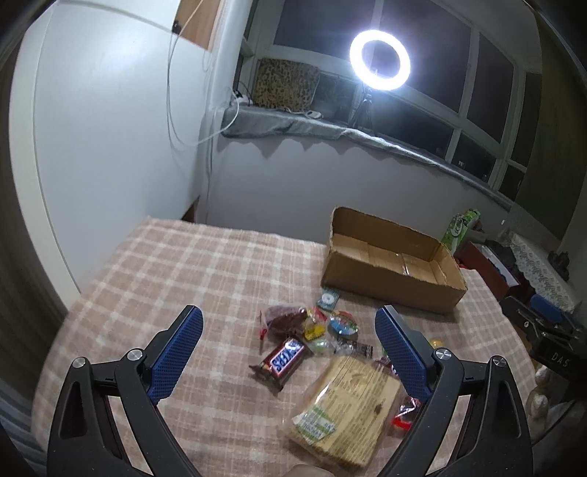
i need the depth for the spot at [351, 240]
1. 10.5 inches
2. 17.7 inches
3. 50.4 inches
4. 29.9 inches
2.
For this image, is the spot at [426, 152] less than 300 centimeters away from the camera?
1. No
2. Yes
2.
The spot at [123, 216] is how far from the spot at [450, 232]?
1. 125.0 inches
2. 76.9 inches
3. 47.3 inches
3.
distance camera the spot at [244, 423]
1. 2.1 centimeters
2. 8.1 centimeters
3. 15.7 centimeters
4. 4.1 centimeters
3.
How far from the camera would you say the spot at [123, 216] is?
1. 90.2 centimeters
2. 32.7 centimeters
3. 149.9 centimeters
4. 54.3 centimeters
2.
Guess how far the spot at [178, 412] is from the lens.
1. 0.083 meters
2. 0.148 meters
2.
